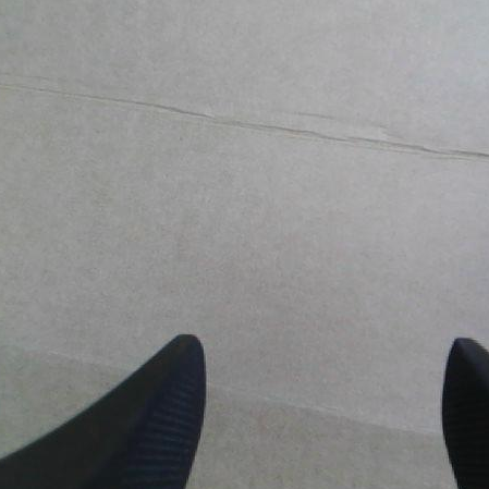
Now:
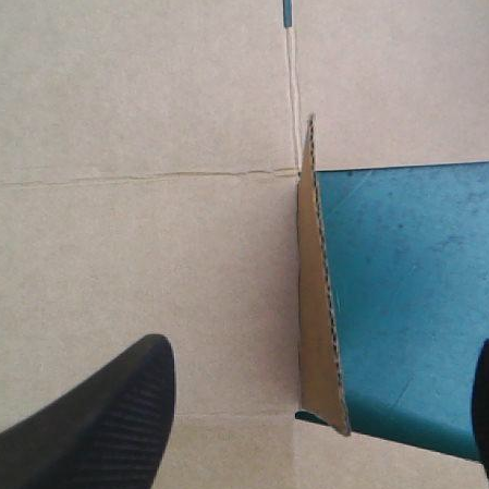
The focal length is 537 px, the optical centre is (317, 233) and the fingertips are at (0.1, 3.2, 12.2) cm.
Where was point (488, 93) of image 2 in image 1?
out of view
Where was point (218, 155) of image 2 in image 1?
out of view
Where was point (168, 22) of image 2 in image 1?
out of view
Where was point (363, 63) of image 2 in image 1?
out of view
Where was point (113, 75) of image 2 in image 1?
[429, 24]
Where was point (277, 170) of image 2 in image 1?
out of view
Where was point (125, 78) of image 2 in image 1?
[443, 31]
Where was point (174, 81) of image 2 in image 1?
out of view
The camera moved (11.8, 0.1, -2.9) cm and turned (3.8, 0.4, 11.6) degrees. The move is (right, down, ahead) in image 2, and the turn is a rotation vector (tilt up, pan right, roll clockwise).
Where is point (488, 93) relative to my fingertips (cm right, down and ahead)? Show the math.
Match in image 1: out of view, so can't triangulate
Depth ≈ 22.5 cm
Right of the camera = (x - centre x) × depth / focal length = (488 - 317) × 22.5 / 537 = 7.2 cm
Down from the camera = (y - centre y) × depth / focal length = (93 - 233) × 22.5 / 537 = -5.9 cm
From the fingertips = (right, down, depth) - fingertips = (7.2, -5.9, 22.5) - (0.1, 3.2, 12.2) = (7.1, -9.1, 10.3) cm
Between the fingers? no
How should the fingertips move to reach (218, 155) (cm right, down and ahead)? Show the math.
Match in image 1: out of view, so can't triangulate
Depth ≈ 23.5 cm
Right of the camera = (x - centre x) × depth / focal length = (218 - 317) × 23.5 / 537 = -4.3 cm
Down from the camera = (y - centre y) × depth / focal length = (155 - 233) × 23.5 / 537 = -3.4 cm
From the fingertips = (right, down, depth) - fingertips = (-4.3, -3.4, 23.5) - (0.1, 3.2, 12.2) = (-4.4, -6.6, 11.3) cm
Between the fingers? no
